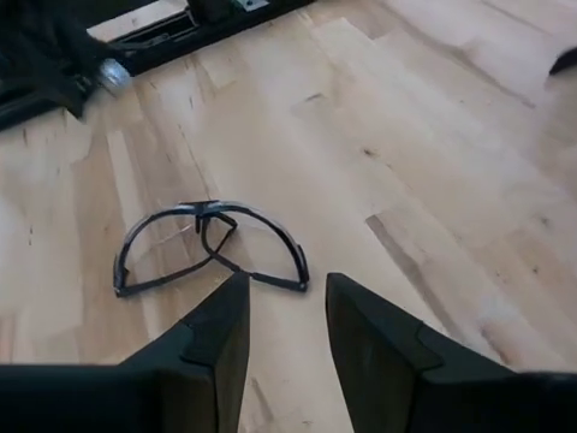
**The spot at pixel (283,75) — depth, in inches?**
Close to 16.7 inches.

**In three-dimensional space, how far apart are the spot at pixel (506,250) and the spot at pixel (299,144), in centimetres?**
Approximately 18.2 centimetres.

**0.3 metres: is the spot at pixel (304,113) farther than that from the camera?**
yes

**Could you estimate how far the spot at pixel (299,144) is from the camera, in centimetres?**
That's 35.6 centimetres.

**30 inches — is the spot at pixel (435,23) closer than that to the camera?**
yes

